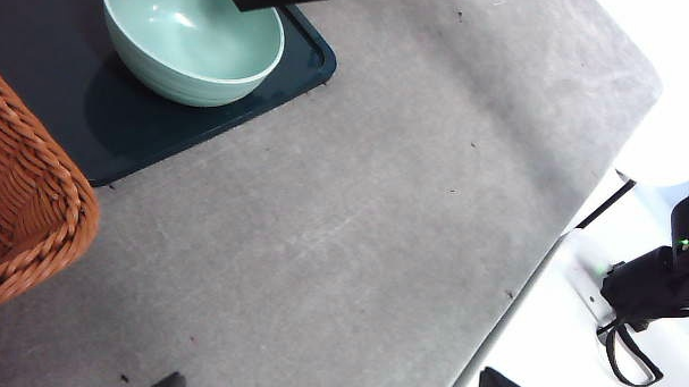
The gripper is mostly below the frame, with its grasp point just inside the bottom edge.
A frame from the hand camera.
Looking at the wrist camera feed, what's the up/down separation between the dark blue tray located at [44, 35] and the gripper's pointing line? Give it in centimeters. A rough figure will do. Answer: 9 up
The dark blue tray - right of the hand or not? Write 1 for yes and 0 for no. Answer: 0
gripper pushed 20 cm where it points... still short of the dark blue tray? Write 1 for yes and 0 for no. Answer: 1
